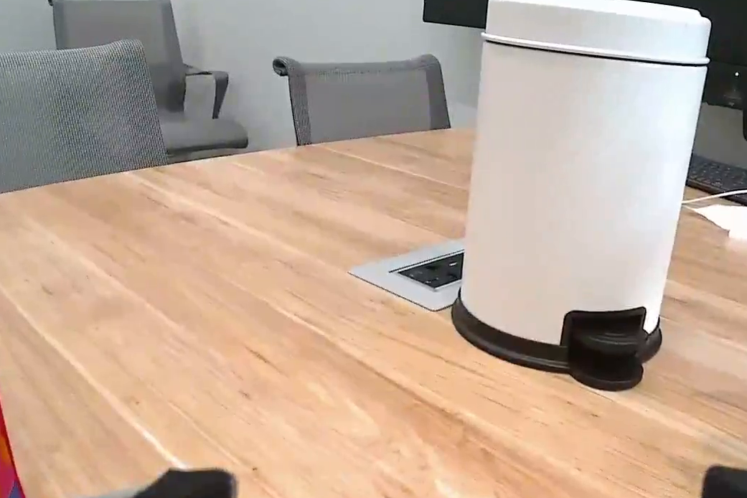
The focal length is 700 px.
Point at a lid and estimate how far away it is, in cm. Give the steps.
Position in the image: (532, 20)
Edge pixels: (487, 14), (708, 38)
Apparent size = √((708 - 487)² + (38 - 14)²) = 222 px
Real size ≈ 15.3 cm
Depth = focal length × real size / apparent size = 700 × 15.3 / 222 = 48.2 cm
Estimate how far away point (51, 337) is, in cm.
50.9
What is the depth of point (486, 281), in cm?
55.1
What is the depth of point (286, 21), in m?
2.189
